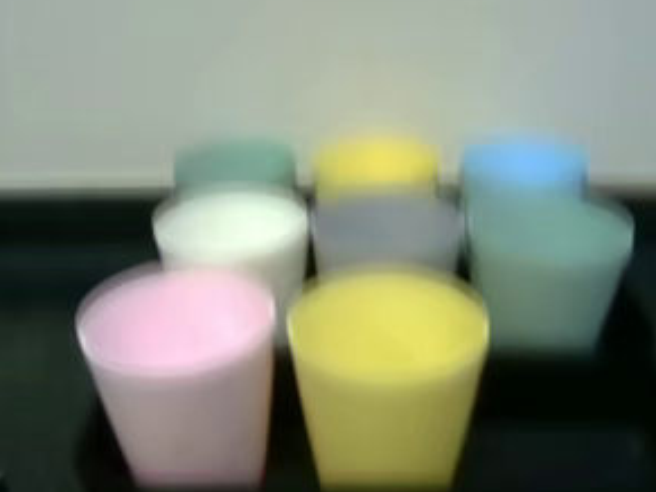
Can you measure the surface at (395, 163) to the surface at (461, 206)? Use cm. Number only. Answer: 7.2
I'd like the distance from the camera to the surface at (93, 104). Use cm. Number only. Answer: 51.8
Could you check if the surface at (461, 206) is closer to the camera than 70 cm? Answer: Yes.
